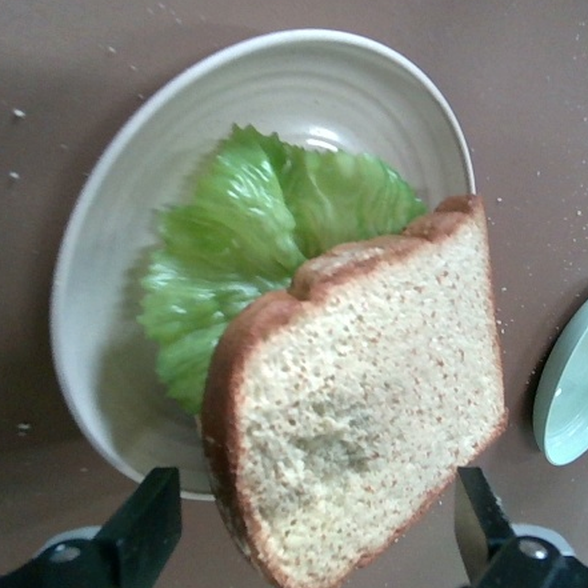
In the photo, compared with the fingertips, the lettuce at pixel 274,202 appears higher.
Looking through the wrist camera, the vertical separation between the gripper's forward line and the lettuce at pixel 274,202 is 9 cm up.
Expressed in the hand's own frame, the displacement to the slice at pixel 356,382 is 1 cm to the right, 3 cm up and 1 cm forward.
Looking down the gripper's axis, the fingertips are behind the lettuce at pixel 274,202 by 3 cm.
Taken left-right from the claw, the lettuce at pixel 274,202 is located 2 cm to the left.
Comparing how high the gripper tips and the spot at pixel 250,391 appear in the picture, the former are lower.
